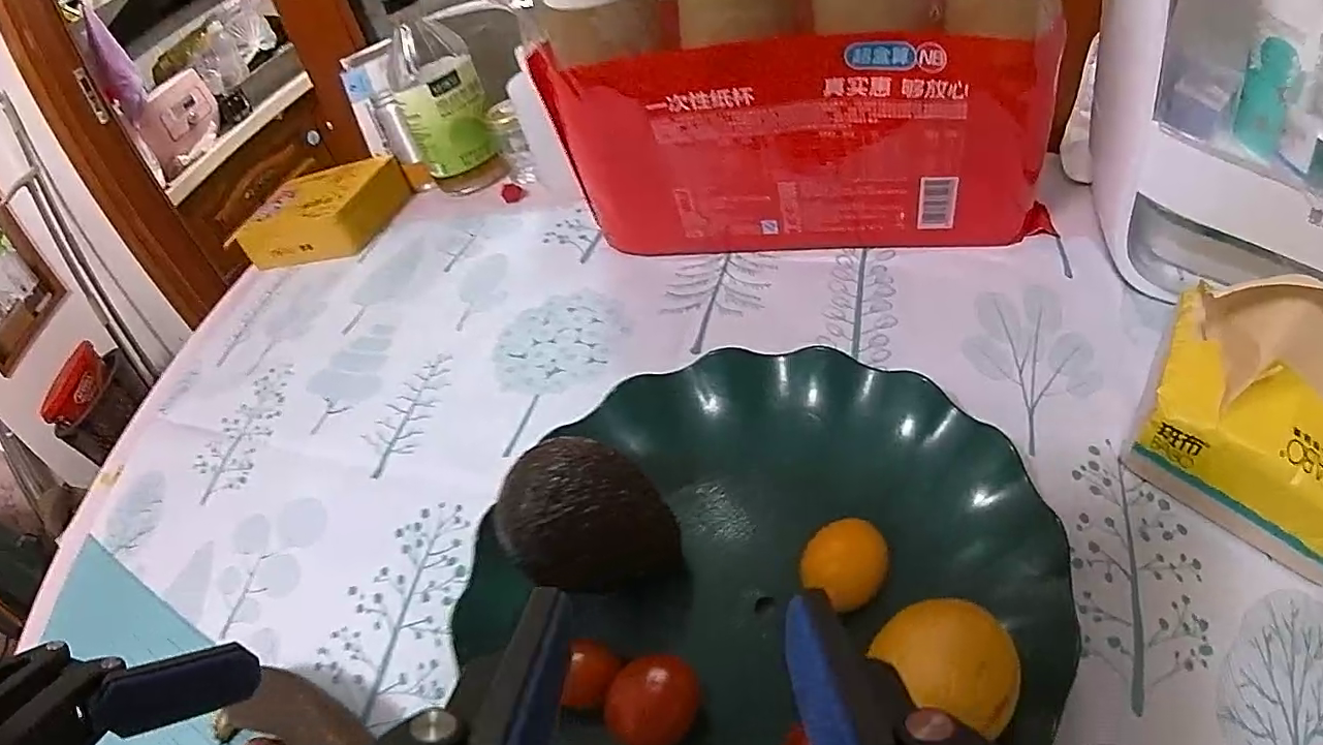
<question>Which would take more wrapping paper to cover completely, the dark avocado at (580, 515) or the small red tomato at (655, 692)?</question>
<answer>The dark avocado</answer>
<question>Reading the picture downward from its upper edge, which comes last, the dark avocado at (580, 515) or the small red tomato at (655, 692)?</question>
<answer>The small red tomato</answer>
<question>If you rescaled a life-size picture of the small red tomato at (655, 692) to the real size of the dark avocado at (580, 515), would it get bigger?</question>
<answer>Yes</answer>
